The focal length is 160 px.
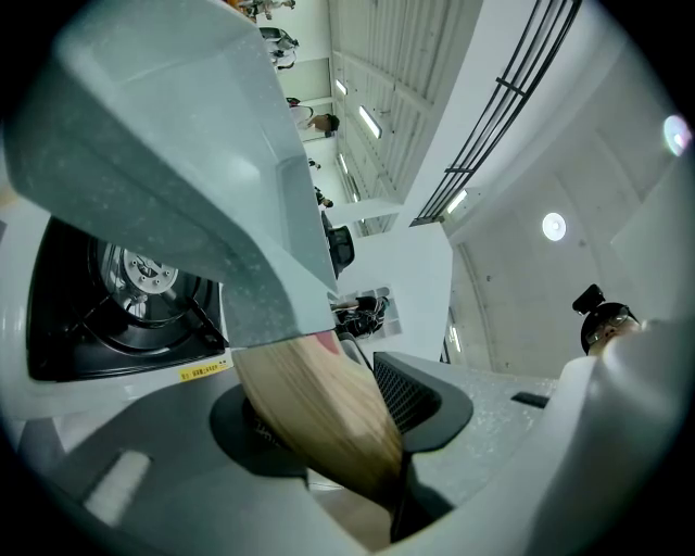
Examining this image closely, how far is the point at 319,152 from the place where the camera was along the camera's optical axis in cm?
487.4

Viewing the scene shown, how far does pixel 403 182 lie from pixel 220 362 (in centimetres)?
297.5

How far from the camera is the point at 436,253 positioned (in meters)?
3.390

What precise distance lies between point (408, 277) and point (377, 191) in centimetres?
219.2

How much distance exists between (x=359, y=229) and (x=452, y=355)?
18.439 ft

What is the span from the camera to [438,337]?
2.994 metres

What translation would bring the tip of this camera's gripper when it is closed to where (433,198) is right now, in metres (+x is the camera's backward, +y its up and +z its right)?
(-2.775, 1.616, 1.756)

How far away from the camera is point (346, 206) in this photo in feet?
8.598

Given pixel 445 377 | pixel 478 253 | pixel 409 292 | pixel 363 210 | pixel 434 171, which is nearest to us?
pixel 445 377

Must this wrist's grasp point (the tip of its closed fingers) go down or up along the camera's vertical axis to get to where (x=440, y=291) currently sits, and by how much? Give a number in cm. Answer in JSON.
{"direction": "down", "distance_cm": 28.0}

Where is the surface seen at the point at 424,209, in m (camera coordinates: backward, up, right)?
(-3.238, 1.461, 1.705)

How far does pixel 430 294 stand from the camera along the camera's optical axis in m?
3.151

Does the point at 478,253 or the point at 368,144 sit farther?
the point at 478,253

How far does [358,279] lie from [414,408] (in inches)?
121.21

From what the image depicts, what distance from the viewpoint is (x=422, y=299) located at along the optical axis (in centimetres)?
311.3

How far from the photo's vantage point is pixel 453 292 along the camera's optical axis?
17.055 ft

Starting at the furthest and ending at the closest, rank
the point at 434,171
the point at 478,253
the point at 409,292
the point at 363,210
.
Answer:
the point at 478,253
the point at 409,292
the point at 363,210
the point at 434,171

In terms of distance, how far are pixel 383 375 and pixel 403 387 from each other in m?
0.020

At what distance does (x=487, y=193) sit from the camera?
285.1 cm

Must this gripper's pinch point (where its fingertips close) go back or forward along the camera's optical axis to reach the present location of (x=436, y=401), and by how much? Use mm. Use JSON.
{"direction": "back", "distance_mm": 55}

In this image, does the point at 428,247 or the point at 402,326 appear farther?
the point at 428,247

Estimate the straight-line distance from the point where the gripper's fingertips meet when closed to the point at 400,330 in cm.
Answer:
315.5

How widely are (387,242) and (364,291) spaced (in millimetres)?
1187

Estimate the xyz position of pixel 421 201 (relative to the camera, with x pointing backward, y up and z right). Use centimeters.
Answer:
(-264.3, 133.8, 136.3)

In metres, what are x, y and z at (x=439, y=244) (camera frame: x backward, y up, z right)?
(-3.455, 0.717, 2.153)

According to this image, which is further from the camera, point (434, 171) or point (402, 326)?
point (402, 326)

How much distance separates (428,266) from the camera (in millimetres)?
3297
